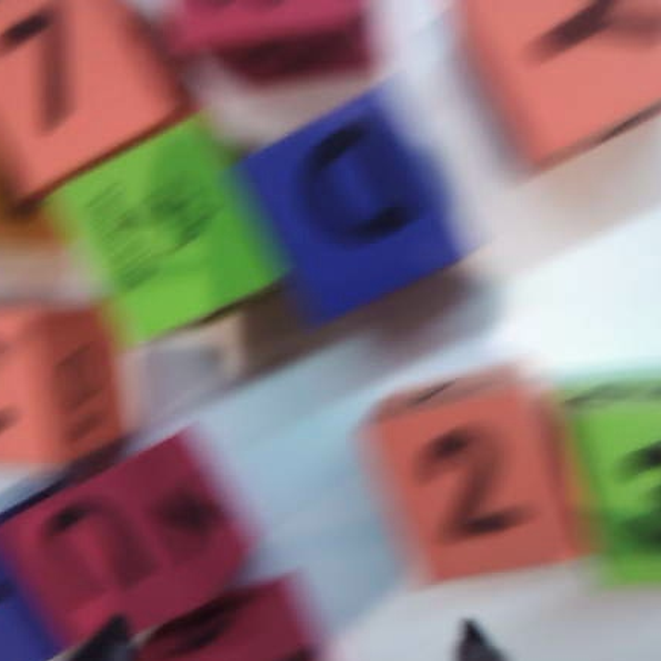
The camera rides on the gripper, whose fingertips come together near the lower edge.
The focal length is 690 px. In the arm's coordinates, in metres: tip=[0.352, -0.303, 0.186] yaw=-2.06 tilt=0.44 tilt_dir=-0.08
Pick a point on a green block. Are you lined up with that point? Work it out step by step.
Green block: pixel (165, 221)
Where the gripper would land: (392, 470)
Gap right in the picture ≈ -0.065 m
Gap up in the picture ≈ 0.067 m
Picture right, in the arm's axes = (cos(yaw), sin(yaw)) = (cos(-2.06), sin(-2.06)) = (-0.470, -0.883)
Picture up, in the arm's axes = (-sin(yaw), cos(yaw)) = (0.883, -0.470)
Move = gap right × picture right + gap up × picture up = -0.065 × (-0.470, -0.883) + 0.067 × (0.883, -0.470) = (0.090, 0.026) m
Goal = tip + move = (0.352, -0.303) + (0.090, 0.026) = (0.442, -0.277) m
Length of the move = √(0.090² + 0.026²) = 0.094 m
Lined up (within 0.02 m)? 0.094 ≥ 0.02, so no
